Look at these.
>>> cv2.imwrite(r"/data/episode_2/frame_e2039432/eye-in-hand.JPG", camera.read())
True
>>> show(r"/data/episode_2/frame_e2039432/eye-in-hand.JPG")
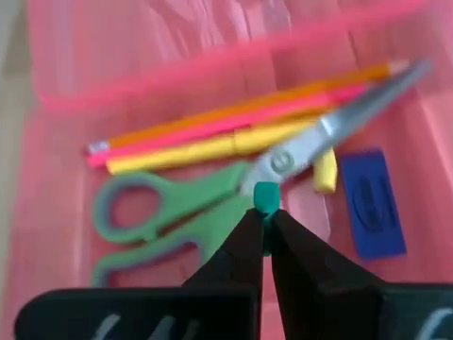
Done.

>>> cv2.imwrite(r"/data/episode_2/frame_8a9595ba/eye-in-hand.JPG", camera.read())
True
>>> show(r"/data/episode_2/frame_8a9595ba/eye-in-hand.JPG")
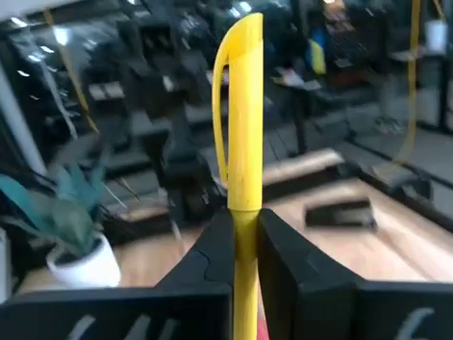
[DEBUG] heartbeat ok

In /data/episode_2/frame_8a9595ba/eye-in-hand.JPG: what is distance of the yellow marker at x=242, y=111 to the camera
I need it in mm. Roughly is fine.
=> Depth: 96 mm.
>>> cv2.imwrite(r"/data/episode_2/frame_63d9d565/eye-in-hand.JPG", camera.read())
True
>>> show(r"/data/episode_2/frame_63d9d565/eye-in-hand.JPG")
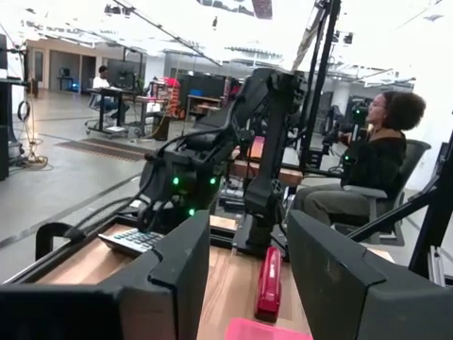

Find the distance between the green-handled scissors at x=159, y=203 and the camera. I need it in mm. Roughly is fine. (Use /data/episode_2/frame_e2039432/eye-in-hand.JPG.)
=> Somewhere near 169 mm.
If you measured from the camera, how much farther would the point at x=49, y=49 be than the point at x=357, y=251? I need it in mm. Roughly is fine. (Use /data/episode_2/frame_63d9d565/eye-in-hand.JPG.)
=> Estimated 5527 mm.
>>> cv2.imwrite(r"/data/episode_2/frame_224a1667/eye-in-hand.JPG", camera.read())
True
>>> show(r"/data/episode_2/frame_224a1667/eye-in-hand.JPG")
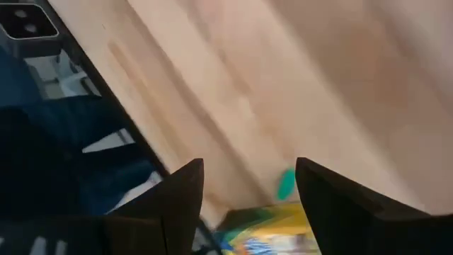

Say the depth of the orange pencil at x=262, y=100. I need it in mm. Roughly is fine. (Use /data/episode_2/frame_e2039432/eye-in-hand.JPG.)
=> Around 162 mm.
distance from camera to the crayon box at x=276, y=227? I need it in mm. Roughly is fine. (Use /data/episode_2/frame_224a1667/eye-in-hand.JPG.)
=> Somewhere near 176 mm.
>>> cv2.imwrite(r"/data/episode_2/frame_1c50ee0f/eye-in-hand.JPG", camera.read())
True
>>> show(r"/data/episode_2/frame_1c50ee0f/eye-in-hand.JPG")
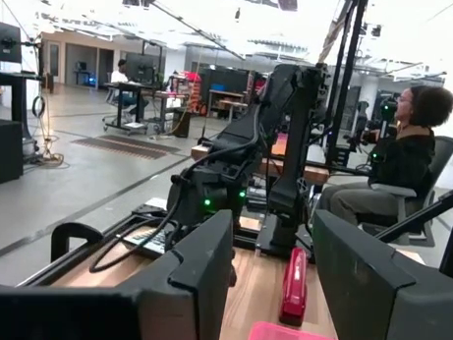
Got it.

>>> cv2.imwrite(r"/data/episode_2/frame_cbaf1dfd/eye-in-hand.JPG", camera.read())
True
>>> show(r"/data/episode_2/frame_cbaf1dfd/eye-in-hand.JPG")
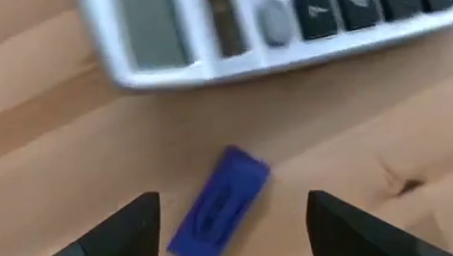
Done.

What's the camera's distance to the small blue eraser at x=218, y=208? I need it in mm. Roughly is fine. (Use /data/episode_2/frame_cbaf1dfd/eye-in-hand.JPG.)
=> 153 mm from the camera.
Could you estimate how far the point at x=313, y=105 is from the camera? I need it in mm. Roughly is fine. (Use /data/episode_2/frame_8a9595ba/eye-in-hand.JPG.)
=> Roughly 3550 mm from the viewpoint.
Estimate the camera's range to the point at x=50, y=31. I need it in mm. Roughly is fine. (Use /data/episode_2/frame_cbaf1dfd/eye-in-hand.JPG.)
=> Roughly 164 mm.
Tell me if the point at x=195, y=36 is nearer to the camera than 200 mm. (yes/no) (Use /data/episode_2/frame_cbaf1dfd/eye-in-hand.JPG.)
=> Yes
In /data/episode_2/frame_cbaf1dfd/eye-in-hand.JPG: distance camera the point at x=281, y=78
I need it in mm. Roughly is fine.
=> Its depth is about 166 mm.
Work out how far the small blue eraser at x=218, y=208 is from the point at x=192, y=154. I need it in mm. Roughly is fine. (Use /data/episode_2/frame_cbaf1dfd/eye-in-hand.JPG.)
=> About 25 mm.
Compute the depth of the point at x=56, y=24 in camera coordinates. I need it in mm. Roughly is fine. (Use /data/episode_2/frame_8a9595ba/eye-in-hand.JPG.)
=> Estimated at 2918 mm.
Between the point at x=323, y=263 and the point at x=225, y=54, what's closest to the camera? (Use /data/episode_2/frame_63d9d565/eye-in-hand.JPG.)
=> The closer one is the point at x=323, y=263.
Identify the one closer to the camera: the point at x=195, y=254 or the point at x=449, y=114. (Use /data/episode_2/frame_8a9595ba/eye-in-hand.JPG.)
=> The point at x=195, y=254, I think.
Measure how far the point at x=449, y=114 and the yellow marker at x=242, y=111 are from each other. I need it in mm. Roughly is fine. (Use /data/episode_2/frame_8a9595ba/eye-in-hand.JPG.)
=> It comes to 3790 mm.
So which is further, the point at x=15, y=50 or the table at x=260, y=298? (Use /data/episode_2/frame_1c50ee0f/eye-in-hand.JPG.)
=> That's the point at x=15, y=50.
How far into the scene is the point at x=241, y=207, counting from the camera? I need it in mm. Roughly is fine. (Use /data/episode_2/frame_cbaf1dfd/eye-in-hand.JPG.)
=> It's about 153 mm away.
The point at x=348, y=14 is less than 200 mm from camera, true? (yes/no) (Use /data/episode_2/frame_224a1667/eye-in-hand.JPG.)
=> Yes
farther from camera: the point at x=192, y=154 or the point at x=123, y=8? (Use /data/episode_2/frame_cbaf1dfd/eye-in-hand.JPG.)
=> That would be the point at x=192, y=154.
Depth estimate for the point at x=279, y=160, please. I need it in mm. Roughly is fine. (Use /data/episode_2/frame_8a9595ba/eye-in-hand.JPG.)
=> Its depth is about 2965 mm.
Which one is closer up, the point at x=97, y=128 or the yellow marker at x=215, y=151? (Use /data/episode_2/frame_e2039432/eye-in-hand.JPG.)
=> The yellow marker at x=215, y=151 is nearer the lens.
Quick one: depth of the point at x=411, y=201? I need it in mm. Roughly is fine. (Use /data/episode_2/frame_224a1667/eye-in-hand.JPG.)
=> Somewhere near 134 mm.
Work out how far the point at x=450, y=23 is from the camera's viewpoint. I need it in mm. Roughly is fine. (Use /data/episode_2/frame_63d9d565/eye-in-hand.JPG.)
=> I'd say 4012 mm.
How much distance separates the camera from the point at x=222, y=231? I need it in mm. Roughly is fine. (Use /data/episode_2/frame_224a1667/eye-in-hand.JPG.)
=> 208 mm.
